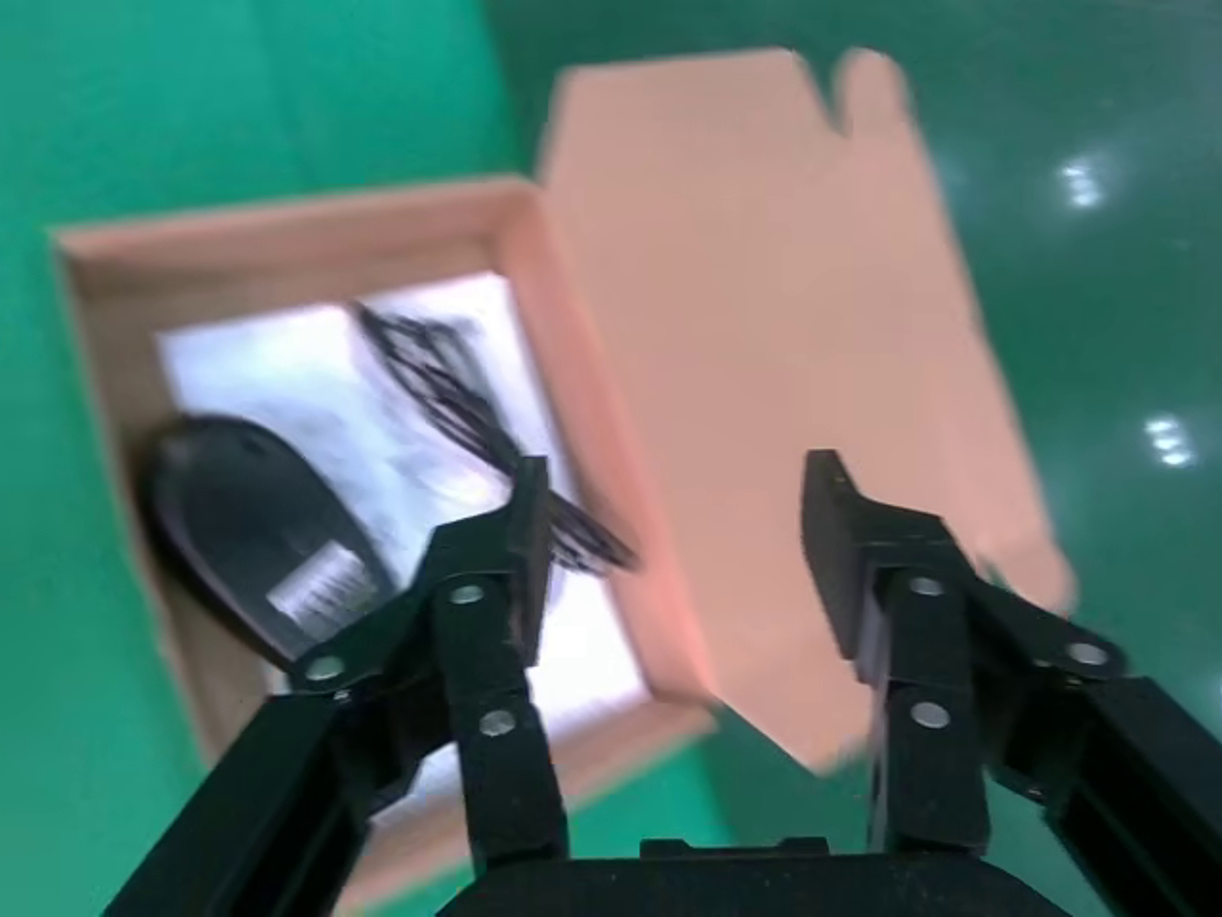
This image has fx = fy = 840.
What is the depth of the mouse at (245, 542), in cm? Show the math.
True span ≈ 6.1 cm
Endpoints: (192, 589), (321, 478)
Span in pixels = sqrt((321 - 192)^2 + (589 - 478)^2) = 170 px
Distance = focal length * true span / span in pixels = 840 * 6.1 / 170 = 30.1 cm
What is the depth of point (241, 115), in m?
0.368
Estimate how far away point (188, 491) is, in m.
0.303
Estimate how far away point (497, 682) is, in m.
0.098
